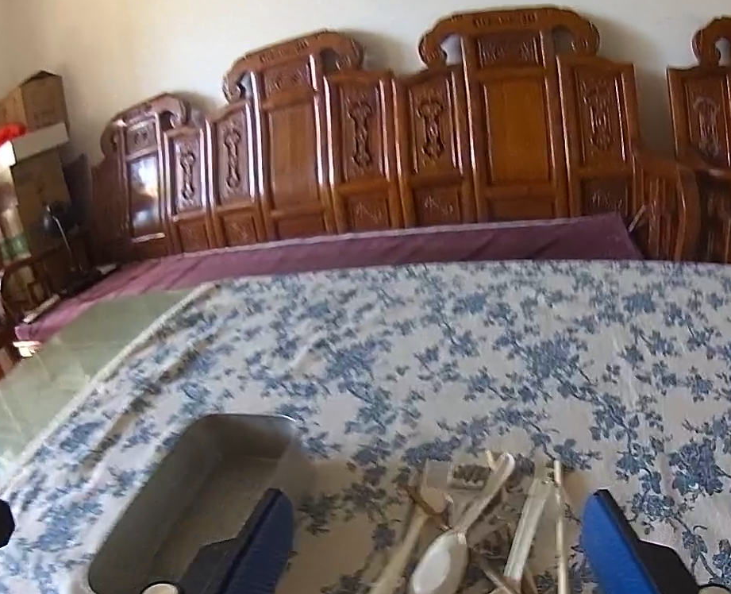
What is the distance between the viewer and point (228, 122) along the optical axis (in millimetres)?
1644

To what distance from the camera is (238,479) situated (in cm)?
41.8

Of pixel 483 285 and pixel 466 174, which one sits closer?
pixel 483 285

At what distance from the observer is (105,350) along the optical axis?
802 mm

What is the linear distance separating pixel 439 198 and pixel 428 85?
353mm

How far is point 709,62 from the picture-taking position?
1.035 m

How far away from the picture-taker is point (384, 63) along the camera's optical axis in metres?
1.431

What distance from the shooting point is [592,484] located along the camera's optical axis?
330 mm

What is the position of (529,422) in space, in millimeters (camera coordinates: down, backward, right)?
(113, -414, 148)

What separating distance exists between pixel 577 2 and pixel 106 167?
6.230 feet

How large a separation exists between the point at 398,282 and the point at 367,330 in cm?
15.8

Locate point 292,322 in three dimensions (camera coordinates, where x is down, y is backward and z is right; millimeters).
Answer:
(35, -720, -108)

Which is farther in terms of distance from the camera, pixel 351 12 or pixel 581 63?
pixel 351 12

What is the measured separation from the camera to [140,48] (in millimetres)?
1688

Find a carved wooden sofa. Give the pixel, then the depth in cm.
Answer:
(481, 156), 135.4 cm

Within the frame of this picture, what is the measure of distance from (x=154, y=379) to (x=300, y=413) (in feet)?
0.880

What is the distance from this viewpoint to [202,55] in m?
1.618

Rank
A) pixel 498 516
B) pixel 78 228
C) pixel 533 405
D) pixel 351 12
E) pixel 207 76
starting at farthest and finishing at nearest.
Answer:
pixel 78 228 → pixel 207 76 → pixel 351 12 → pixel 533 405 → pixel 498 516
